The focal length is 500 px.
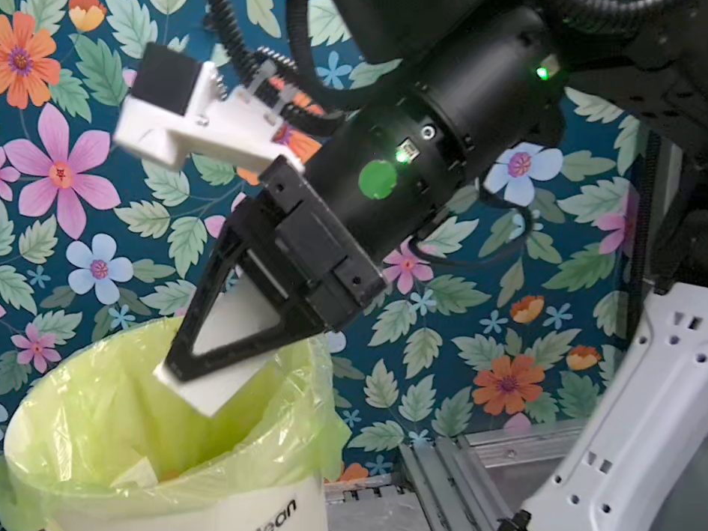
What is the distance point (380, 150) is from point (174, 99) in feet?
0.320

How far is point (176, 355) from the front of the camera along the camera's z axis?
232 mm

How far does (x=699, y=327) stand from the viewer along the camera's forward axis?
386 millimetres

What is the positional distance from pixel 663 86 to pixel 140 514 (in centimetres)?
33.1

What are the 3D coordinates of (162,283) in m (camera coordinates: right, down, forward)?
(-0.249, 0.019, 0.620)

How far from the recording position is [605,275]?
2.436 ft

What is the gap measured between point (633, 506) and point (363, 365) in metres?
0.374

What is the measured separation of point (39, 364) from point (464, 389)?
600 millimetres

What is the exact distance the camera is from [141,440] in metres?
0.478

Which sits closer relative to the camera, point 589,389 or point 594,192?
point 594,192

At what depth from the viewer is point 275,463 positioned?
31.8 centimetres

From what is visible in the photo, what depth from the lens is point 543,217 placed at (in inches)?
27.70

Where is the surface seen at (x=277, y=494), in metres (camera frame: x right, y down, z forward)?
(-0.052, 0.148, 0.331)

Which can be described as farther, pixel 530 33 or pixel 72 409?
pixel 72 409

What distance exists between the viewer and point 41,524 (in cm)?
28.0

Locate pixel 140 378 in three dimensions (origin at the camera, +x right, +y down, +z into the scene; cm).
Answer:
(-21.9, 10.8, 47.7)

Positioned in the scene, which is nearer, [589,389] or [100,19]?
[100,19]

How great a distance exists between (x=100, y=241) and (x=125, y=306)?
8.8cm

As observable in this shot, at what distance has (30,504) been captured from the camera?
277mm

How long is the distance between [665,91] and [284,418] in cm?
23.9

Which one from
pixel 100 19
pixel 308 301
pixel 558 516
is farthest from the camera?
pixel 100 19

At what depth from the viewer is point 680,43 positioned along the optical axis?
0.259 m

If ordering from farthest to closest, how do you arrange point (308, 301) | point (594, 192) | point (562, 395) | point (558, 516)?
point (562, 395), point (594, 192), point (558, 516), point (308, 301)
